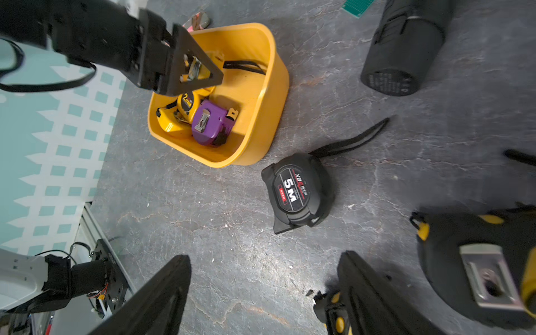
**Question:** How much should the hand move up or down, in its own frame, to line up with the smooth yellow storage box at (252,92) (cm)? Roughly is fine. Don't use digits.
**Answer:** up by five centimetres

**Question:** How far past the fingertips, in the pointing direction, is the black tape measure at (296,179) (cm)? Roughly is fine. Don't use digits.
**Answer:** ten centimetres

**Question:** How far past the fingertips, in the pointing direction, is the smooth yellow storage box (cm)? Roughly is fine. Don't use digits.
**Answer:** twenty-four centimetres

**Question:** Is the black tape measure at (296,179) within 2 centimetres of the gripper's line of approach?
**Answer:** no

